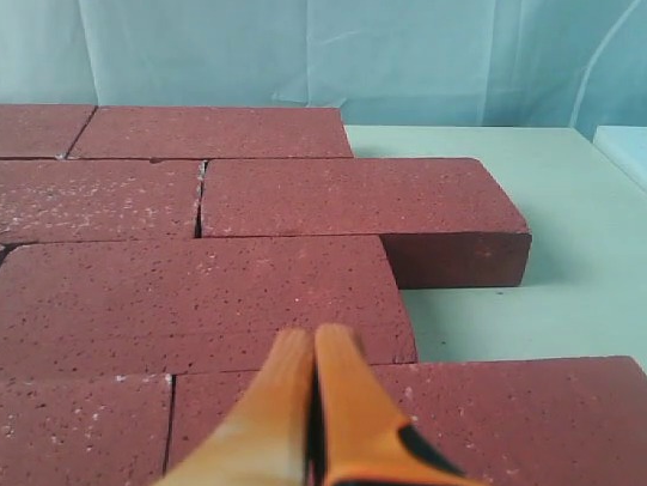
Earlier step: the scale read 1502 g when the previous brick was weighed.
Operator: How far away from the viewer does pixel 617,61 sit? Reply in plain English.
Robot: Pixel 617,61 has a depth from the camera of 0.700 metres.
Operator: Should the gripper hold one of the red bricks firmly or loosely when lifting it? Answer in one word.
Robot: Firmly
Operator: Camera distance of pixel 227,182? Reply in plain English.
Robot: The range from the camera to pixel 227,182 is 0.457 metres.
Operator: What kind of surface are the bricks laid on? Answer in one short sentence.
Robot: They are laid on a flat, pale greenish surface.
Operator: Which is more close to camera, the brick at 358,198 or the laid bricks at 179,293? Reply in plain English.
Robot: From the camera's viewpoint, the closer of the brick at 358,198 and the laid bricks at 179,293 is the laid bricks.
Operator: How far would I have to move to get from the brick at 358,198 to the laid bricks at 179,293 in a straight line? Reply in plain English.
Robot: The real-world distance between the brick at 358,198 and the laid bricks at 179,293 is approximately 0.164 metres.
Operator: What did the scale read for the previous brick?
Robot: 1502 g
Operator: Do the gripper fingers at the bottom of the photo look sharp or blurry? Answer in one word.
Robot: Blurry
